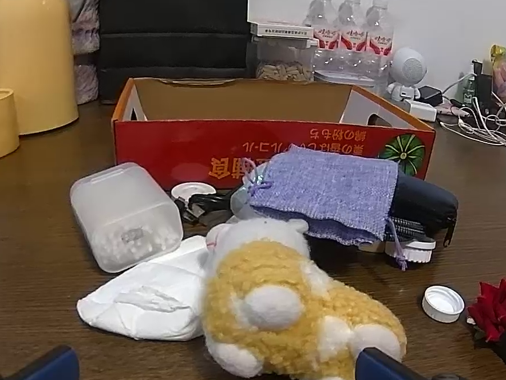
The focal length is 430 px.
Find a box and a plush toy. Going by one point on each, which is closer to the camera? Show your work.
Box: at (184, 132), depth ≈ 37.1 cm
Plush toy: at (273, 313), depth ≈ 17.4 cm
Compare the depths: 17.4 < 37.1
Closer to the camera: plush toy
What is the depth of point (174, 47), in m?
0.676
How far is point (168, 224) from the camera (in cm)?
29.2
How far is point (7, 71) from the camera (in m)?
0.506
